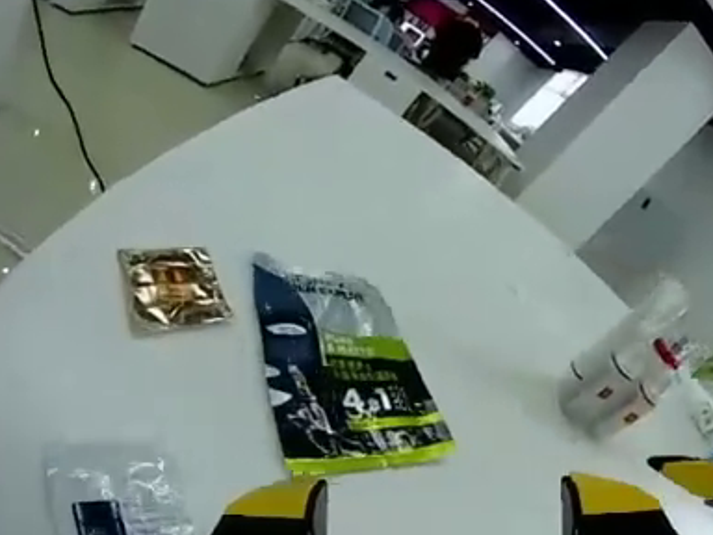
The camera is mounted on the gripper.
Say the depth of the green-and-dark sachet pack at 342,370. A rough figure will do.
10 inches.
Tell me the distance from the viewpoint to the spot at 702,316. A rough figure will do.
76 inches.
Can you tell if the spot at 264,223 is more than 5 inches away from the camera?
Yes.
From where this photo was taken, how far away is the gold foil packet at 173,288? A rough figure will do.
9 inches.
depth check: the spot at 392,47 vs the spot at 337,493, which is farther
The spot at 392,47.
